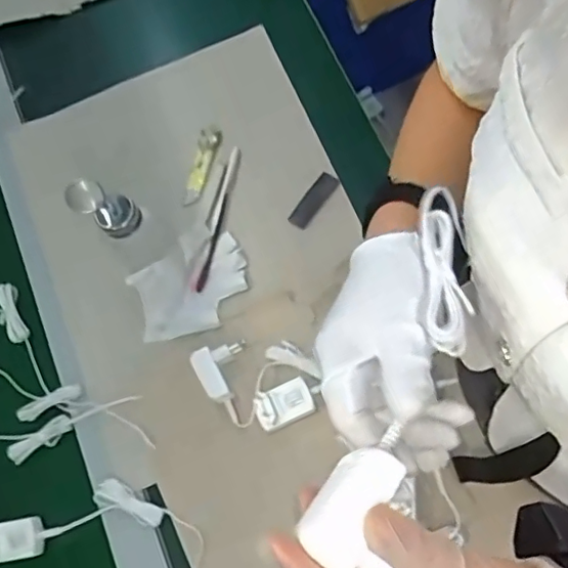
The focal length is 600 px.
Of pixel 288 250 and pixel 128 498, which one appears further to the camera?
pixel 288 250

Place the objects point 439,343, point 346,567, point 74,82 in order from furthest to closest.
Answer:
point 74,82
point 439,343
point 346,567

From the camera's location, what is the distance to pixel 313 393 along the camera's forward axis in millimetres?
615

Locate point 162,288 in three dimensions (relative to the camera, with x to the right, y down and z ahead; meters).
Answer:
(-0.133, 0.005, 0.667)

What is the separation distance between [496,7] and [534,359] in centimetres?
18.8

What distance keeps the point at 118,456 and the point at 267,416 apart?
17.1cm

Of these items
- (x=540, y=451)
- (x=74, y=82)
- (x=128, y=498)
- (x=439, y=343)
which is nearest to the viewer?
(x=439, y=343)

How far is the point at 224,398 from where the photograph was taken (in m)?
0.618

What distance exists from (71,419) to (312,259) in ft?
1.048

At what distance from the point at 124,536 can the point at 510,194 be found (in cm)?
51.5

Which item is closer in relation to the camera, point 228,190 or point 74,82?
point 228,190

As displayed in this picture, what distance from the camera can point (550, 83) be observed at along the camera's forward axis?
0.911 feet

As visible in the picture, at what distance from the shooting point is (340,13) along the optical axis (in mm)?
1088

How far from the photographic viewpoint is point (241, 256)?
694mm

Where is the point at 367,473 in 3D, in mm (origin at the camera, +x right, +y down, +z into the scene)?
(39, 87, 268)

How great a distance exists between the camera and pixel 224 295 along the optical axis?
0.678 metres

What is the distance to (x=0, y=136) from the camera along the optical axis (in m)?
0.836

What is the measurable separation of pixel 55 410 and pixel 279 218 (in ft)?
1.084

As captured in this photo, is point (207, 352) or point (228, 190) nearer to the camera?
point (207, 352)

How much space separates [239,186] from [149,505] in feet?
1.226

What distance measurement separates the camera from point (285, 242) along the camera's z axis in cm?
70.0

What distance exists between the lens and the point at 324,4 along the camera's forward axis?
1.067 metres

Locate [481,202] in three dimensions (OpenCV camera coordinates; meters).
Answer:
(0.109, -0.045, 0.327)
